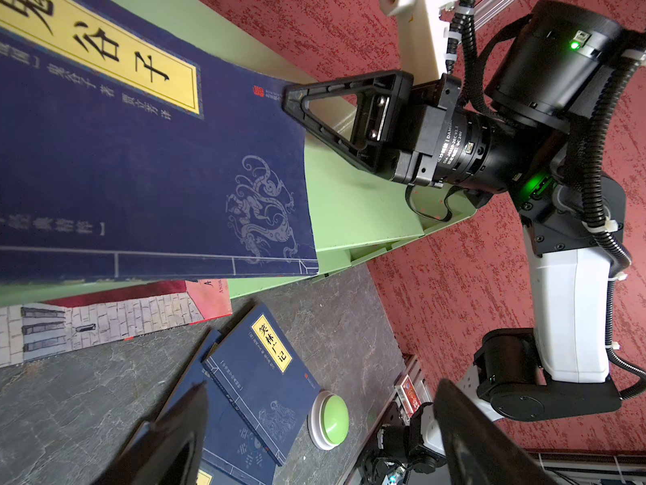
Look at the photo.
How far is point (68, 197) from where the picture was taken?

The camera is 0.099 meters from point (68, 197).

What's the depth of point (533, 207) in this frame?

About 0.225 meters.

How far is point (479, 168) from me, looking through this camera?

I'd say 0.218 meters.

